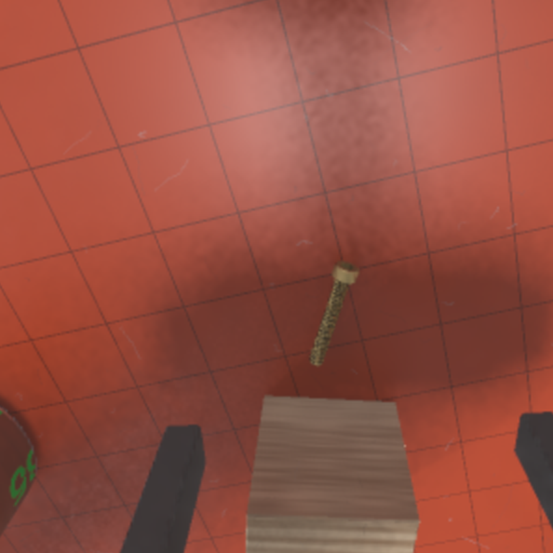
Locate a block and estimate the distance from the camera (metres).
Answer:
(328, 514), 0.135 metres

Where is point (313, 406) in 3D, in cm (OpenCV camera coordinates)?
(1.4, 4.4, 17.1)

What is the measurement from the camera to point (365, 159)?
13.5 cm

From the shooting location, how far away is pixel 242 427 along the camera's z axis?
0.184m

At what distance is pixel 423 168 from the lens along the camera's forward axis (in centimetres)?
13.4

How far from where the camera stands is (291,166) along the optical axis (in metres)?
0.138

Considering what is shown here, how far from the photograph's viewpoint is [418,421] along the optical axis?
178 millimetres

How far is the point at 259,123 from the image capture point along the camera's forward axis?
0.436 feet

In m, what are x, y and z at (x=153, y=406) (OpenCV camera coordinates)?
(-0.042, 0.045, 0.183)

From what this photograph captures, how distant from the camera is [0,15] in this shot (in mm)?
126

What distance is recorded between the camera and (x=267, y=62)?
12.5cm

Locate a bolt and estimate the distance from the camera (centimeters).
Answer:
(332,308), 15.2 centimeters
